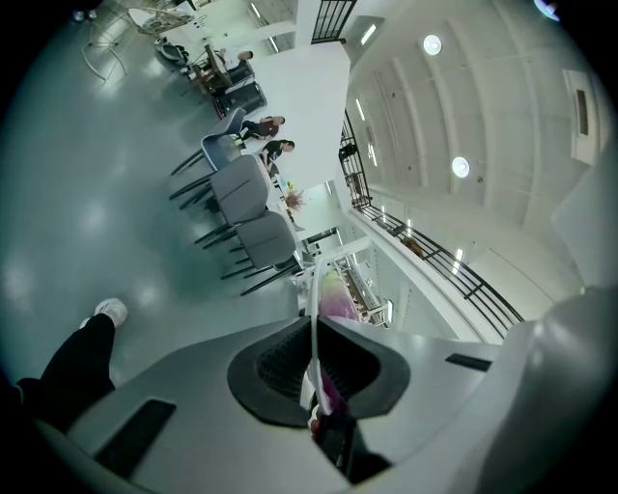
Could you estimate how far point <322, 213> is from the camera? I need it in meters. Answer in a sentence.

The depth of point <322, 213> is 7.38 m.

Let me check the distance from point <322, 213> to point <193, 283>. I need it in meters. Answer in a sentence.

The distance separating point <322, 213> and point <193, 283> is roughly 6.88 m.

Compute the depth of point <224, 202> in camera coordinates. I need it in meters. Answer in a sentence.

The image puts point <224, 202> at a depth of 0.96 m.

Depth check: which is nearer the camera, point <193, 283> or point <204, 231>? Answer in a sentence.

Of point <193, 283> and point <204, 231>, the shallower in depth is point <193, 283>.

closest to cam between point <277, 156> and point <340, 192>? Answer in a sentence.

Weighing point <277, 156> against point <340, 192> for camera distance, the nearer is point <277, 156>.

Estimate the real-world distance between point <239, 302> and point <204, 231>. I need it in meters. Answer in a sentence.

From point <239, 302> to point <204, 231> it is 0.85 m.

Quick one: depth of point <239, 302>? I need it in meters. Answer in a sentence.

The distance from the camera to point <239, 302> is 1.45 m.

